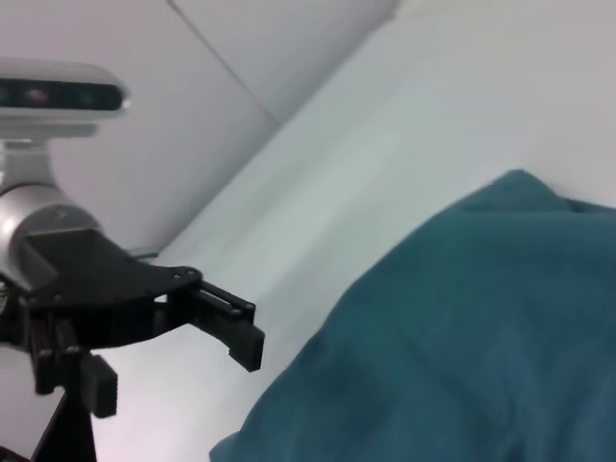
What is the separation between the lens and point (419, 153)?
0.492 metres

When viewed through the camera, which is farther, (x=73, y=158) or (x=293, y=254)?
(x=73, y=158)

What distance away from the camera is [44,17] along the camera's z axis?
2.262 feet

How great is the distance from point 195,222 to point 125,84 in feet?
0.646

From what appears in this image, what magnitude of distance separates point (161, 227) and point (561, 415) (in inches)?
26.07

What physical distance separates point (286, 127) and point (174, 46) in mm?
177

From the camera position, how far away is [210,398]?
454 mm

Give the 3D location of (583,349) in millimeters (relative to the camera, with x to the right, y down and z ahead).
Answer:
(116, 50, 253)

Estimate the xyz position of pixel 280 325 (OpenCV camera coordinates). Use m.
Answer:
(-0.026, 0.071, 0.456)

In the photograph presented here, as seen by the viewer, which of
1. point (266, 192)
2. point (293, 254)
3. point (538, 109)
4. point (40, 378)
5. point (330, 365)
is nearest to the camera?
point (40, 378)

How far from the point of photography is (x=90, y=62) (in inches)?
28.45

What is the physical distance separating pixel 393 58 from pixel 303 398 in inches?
19.12

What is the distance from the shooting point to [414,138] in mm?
517

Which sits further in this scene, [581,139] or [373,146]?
[373,146]

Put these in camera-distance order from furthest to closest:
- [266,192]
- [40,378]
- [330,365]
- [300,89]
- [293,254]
[300,89] → [266,192] → [293,254] → [330,365] → [40,378]

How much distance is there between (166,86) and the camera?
0.773 meters

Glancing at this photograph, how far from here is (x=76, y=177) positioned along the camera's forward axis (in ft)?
2.474

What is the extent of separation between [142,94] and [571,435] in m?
0.673

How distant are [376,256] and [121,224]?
0.476 m

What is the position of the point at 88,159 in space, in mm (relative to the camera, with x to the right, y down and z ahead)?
(-289, -97, 754)

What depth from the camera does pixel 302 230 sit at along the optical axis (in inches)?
21.26

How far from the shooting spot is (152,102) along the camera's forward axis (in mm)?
771
